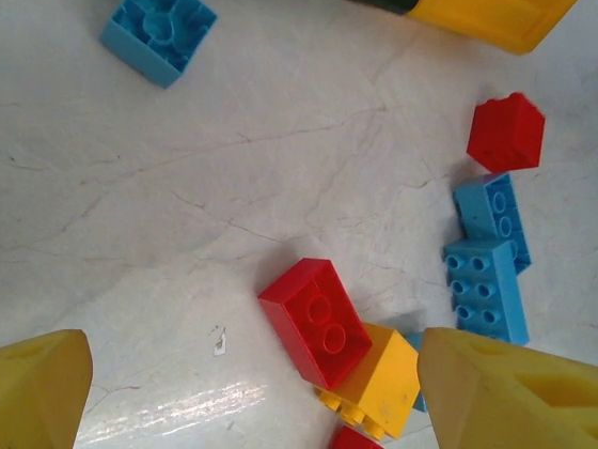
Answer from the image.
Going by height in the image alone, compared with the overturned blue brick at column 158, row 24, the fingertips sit lower.
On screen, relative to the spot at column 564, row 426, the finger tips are higher.
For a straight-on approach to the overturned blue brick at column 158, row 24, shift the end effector 37 mm left and 60 mm up.
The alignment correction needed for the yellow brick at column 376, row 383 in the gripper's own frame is 55 mm right and 83 mm down.
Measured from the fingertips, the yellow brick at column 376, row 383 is 117 mm away.
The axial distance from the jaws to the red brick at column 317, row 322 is 71 mm.
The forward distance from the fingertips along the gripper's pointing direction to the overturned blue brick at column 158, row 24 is 111 mm.
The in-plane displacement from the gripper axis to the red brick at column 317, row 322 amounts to 29 mm right and 58 mm down.
